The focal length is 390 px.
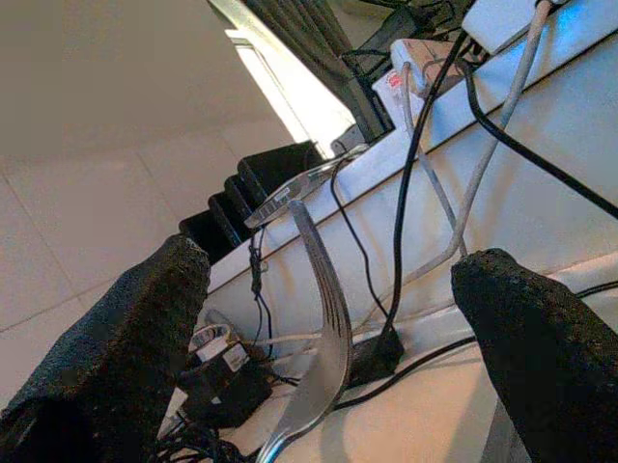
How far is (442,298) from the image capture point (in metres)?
0.436

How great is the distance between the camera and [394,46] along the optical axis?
368 mm

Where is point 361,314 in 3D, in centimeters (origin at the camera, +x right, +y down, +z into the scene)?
(7.1, 11.5, 51.7)

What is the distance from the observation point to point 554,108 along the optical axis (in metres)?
0.305

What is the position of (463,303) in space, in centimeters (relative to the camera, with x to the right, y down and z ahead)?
(4.0, 1.9, 9.8)

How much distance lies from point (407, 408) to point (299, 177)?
0.262 m

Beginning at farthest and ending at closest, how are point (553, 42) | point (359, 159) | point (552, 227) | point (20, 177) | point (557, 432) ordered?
point (20, 177) > point (359, 159) > point (552, 227) > point (553, 42) > point (557, 432)

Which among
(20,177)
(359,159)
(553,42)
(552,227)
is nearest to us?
(553,42)

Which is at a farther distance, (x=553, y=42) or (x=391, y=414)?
(x=391, y=414)

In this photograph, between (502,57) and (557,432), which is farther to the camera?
(502,57)

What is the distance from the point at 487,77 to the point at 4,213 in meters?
0.869

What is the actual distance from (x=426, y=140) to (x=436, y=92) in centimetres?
4.3

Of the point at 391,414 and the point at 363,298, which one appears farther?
the point at 363,298

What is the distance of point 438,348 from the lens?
43.9cm

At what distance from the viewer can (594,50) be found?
280mm

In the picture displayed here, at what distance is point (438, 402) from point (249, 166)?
0.411 meters

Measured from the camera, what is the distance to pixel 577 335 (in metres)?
0.063

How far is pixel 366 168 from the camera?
41.7 cm

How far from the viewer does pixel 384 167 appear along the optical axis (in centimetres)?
40.3

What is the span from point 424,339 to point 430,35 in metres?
0.340

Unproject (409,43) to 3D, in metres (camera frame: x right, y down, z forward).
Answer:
(0.097, -0.177, 0.367)

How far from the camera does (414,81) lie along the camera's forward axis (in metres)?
0.356
